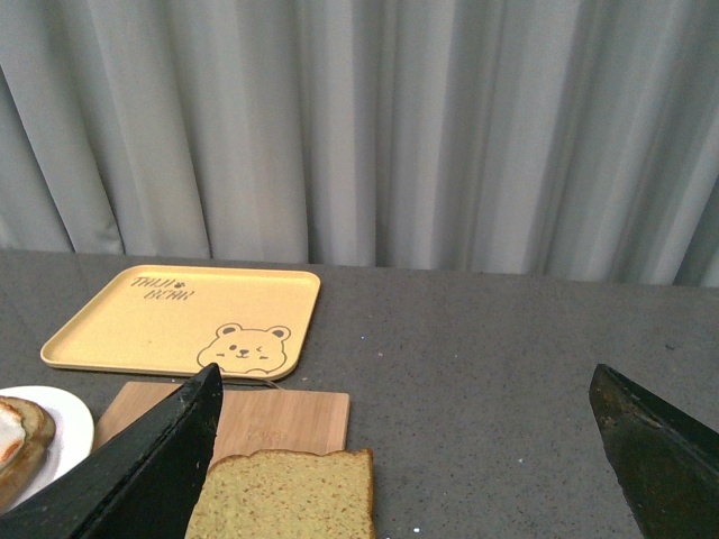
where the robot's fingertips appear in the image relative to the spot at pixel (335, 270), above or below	below
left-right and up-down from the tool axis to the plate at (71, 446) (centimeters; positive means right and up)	(-27, -26)
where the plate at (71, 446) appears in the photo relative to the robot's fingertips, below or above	below
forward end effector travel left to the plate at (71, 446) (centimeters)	19
